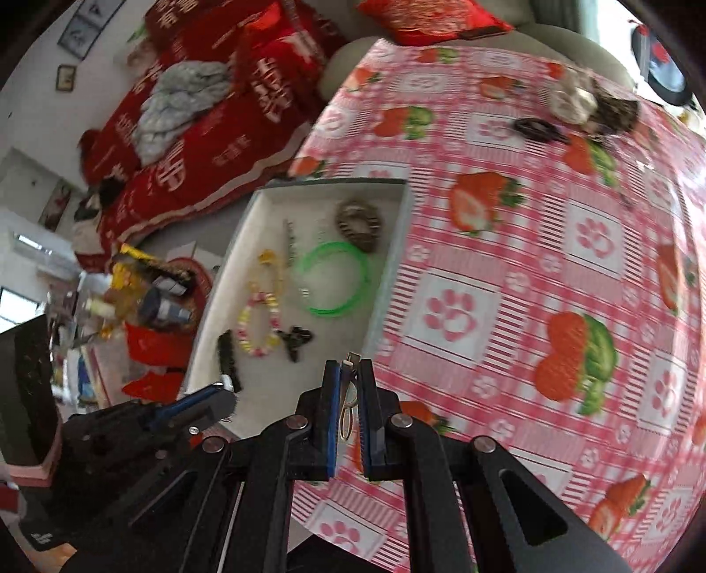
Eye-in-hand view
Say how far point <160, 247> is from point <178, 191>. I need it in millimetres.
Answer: Straight line: 666 millimetres.
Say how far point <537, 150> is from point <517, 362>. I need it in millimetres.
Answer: Straight line: 243 millimetres.
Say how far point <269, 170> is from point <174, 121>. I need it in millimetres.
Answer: Straight line: 657 millimetres.
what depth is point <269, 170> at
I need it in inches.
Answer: That's 41.9 inches.
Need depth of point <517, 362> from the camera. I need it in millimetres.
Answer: I'd estimate 186 millimetres.
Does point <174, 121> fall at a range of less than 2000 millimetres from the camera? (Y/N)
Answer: Y
